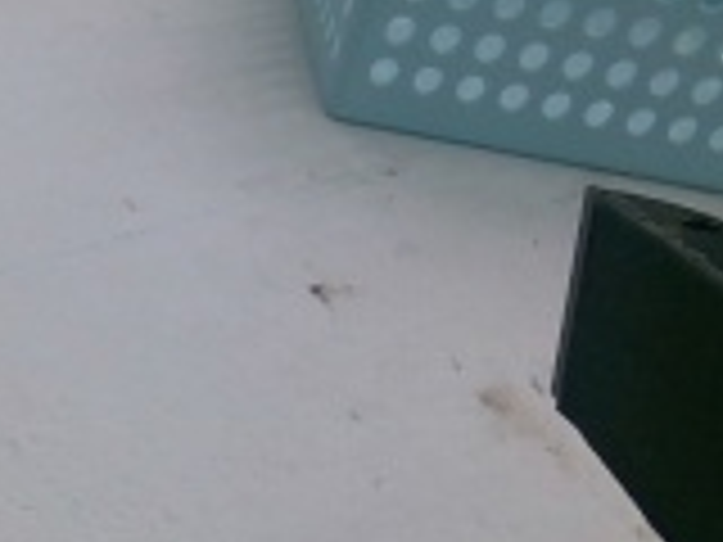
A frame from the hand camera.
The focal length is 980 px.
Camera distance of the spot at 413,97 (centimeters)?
34.2 cm from the camera.

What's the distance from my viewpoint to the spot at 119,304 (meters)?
That's 0.235 m.

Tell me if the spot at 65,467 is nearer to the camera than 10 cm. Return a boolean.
False

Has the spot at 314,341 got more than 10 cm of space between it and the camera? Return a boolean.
True

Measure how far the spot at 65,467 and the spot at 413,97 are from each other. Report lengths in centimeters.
Around 19.5 cm.

